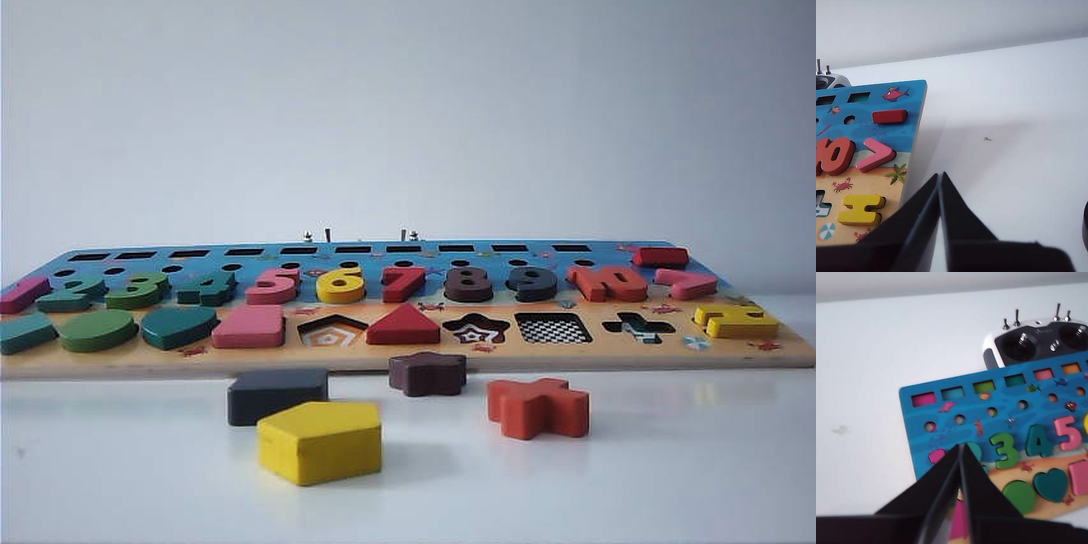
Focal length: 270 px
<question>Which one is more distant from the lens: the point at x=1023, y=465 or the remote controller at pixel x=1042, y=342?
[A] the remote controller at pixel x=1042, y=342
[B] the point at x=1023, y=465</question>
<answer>[A] the remote controller at pixel x=1042, y=342</answer>
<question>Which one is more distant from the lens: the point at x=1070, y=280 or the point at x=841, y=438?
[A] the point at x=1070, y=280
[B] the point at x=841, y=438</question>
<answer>[A] the point at x=1070, y=280</answer>
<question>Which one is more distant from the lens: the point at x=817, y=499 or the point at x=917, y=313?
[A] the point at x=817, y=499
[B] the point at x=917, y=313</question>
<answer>[B] the point at x=917, y=313</answer>
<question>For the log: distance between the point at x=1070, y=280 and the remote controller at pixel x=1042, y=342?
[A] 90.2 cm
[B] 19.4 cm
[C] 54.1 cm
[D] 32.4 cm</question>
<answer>[D] 32.4 cm</answer>
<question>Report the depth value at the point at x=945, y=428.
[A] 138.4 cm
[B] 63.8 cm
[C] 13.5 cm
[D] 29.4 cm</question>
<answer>[D] 29.4 cm</answer>
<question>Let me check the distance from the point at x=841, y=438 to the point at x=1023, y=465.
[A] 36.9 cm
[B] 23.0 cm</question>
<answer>[B] 23.0 cm</answer>
